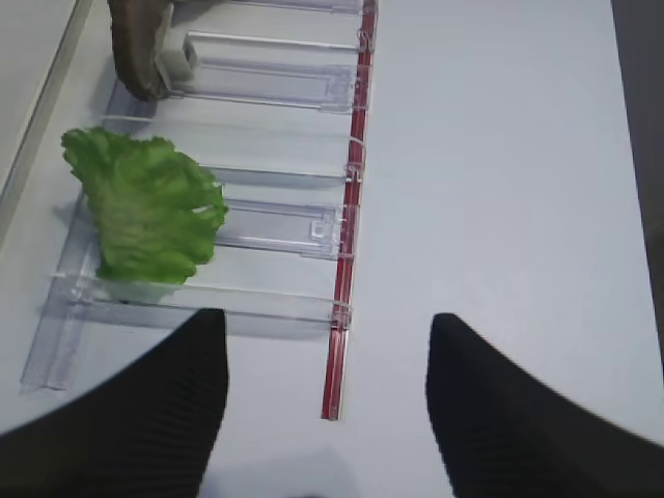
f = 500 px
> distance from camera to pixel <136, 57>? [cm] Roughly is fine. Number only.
31
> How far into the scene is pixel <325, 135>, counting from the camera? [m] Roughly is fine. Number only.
0.38
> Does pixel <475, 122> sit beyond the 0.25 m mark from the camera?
Yes
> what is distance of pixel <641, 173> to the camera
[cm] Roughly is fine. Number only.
41
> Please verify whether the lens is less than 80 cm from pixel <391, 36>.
Yes
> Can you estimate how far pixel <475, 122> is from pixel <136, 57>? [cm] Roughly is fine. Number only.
24
